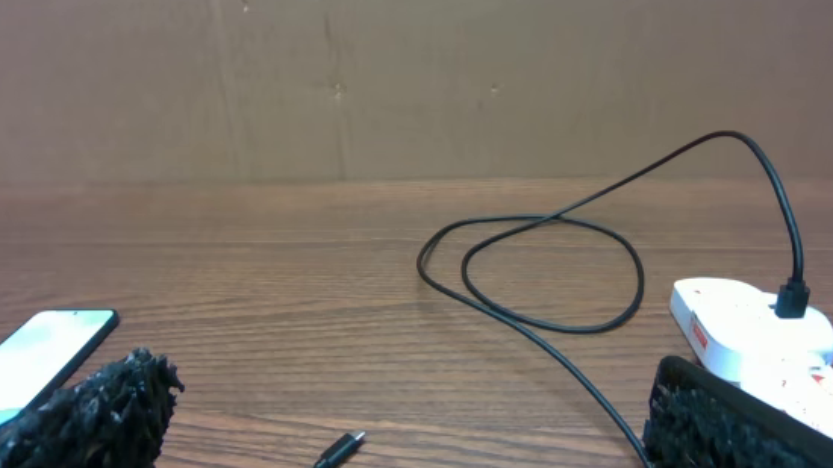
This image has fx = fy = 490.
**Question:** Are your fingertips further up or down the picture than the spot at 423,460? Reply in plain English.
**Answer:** The fingertips are further up in the picture.

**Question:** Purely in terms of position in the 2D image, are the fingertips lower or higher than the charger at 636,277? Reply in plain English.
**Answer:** In the 2D image, the fingertips appear lower than the charger at 636,277.

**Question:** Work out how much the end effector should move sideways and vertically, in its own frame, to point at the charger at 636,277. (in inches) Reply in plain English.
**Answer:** Go 7.3 inches right and 6.4 inches down.

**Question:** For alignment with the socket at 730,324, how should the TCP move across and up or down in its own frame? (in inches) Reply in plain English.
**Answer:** Shift 7.2 inches right and 4.5 inches down.

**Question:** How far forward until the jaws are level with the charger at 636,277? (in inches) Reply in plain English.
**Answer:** Around 11.1 inches forward.

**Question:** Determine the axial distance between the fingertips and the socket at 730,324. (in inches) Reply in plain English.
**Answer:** Roughly 6.2 inches.

